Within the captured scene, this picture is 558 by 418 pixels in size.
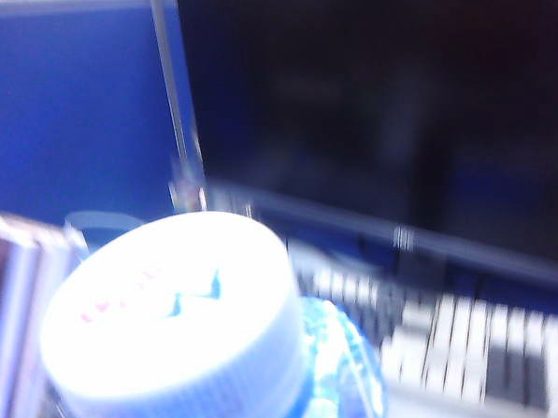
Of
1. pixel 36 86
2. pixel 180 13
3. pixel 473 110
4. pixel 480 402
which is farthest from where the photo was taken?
pixel 36 86

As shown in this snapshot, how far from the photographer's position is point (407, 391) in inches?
19.17

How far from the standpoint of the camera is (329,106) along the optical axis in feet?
1.563

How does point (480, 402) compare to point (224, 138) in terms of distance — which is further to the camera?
point (224, 138)

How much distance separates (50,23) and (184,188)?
33.5cm

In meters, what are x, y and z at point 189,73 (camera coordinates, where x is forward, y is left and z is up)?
(0.561, 0.118, 0.179)

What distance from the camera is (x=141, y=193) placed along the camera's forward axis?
0.842 meters

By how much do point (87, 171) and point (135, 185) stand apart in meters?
0.104

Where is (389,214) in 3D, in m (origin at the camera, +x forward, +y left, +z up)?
(0.495, -0.129, -0.006)

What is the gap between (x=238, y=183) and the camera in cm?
60.5

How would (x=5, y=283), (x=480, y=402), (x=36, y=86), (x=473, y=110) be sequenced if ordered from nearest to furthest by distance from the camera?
(x=5, y=283) < (x=473, y=110) < (x=480, y=402) < (x=36, y=86)

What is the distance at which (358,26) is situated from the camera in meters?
0.419

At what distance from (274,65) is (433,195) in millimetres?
231

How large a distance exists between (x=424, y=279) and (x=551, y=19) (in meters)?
0.371

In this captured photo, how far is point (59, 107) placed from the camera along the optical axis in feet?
2.210

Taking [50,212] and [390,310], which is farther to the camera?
[50,212]

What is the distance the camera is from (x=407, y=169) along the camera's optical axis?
1.508ft

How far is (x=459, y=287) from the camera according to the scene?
61.8cm

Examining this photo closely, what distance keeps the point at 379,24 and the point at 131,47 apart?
19.72 inches

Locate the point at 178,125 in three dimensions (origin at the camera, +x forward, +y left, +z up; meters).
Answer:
(0.863, 0.202, 0.169)

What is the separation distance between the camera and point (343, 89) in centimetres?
45.8

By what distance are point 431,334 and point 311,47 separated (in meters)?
0.374
